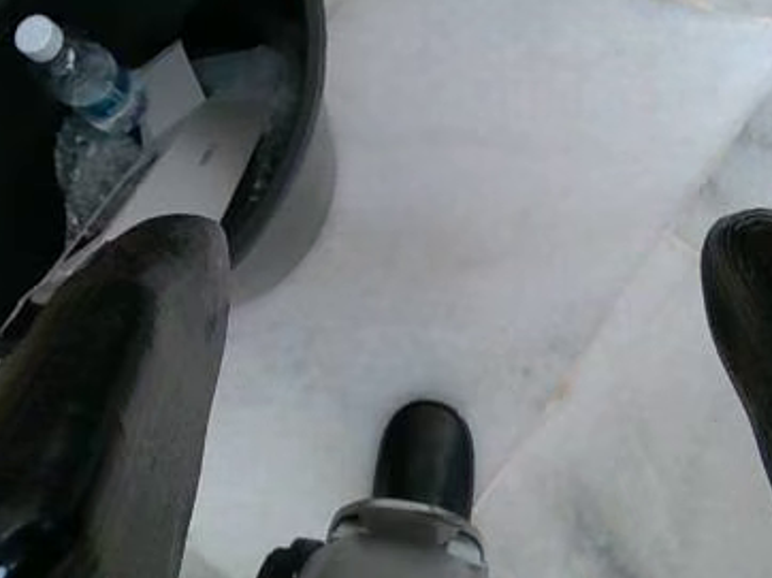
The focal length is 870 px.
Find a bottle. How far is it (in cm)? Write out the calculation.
Pixel: (82, 73)
Edges: (60, 99), (98, 45)
Apparent span = sqrt((98 - 60)^2 + (99 - 45)^2) = 66 px
True span ≈ 4.8 cm
Depth = focal length * true span / apparent span = 870 * 4.8 / 66 = 63.3 cm
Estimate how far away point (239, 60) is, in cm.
68.8
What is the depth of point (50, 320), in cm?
7.0
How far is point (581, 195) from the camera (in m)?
0.670
